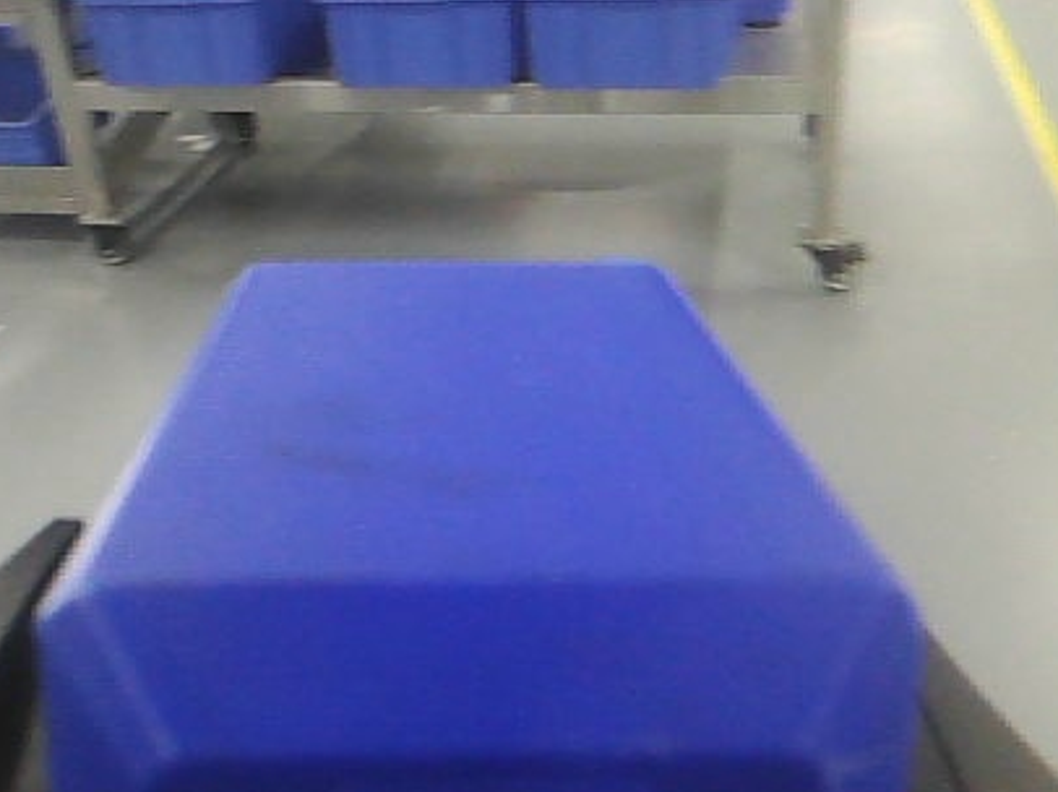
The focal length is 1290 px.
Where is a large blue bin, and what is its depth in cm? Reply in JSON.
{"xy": [478, 660], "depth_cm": 6.9}
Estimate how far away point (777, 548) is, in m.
0.075
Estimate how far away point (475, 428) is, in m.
0.090
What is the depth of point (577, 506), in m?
0.080
